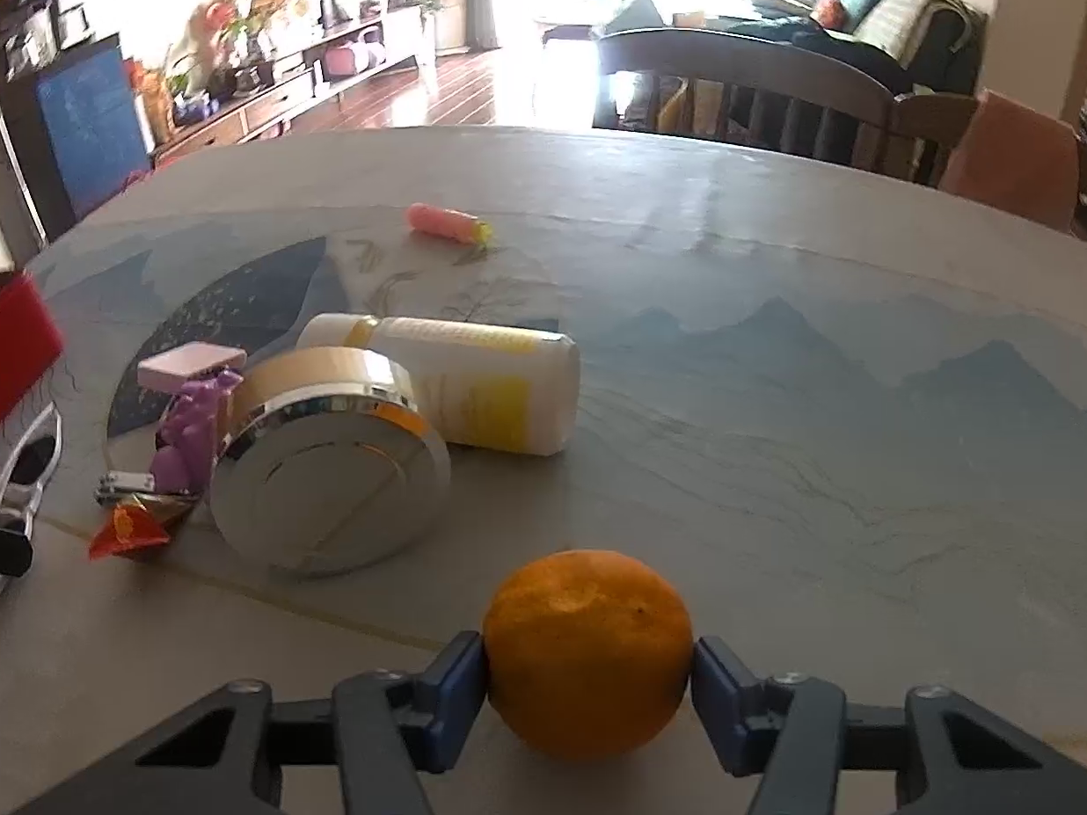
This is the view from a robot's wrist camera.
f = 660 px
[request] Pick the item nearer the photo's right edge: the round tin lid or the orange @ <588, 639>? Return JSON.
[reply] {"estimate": "the orange"}
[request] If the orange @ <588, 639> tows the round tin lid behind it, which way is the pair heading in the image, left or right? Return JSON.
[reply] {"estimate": "right"}
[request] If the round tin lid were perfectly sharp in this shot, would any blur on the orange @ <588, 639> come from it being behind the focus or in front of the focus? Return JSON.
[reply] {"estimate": "in front of the focus"}
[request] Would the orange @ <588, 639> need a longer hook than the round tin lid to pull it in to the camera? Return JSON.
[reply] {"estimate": "no"}
